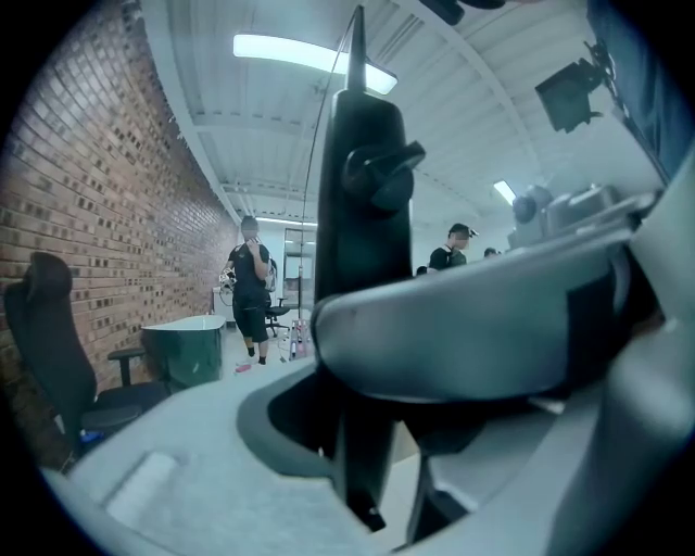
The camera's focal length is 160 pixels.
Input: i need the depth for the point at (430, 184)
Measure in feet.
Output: 7 feet, roughly.
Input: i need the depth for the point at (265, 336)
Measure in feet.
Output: 5 feet, roughly.
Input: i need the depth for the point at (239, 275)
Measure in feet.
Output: 4 feet, roughly.
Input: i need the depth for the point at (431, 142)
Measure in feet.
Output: 5 feet, roughly.
